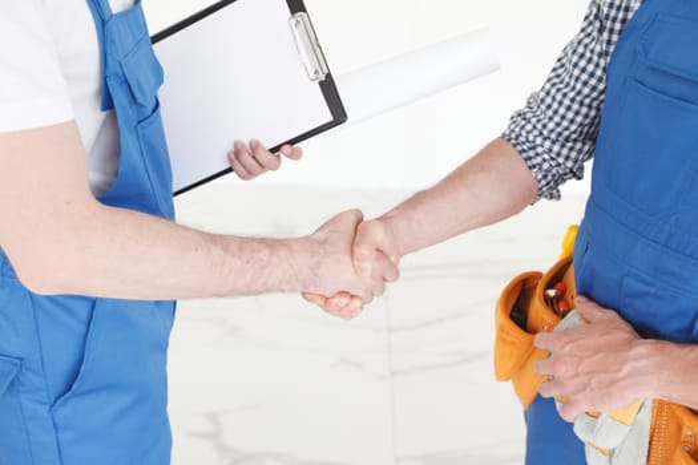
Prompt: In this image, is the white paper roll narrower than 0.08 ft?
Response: No

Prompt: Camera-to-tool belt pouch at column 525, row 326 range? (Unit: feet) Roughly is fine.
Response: 5 ft

